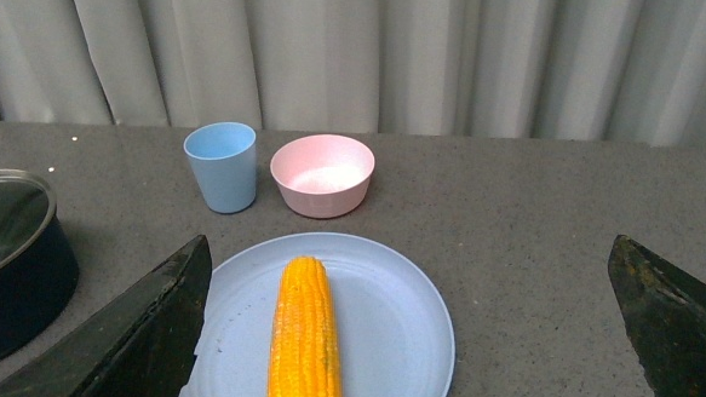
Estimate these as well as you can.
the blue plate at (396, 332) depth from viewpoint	40cm
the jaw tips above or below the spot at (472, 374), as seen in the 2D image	Above
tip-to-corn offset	Left 5cm, down 23cm, forward 13cm
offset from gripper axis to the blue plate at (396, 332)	Right 2cm, down 27cm
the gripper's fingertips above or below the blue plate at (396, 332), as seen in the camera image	Above
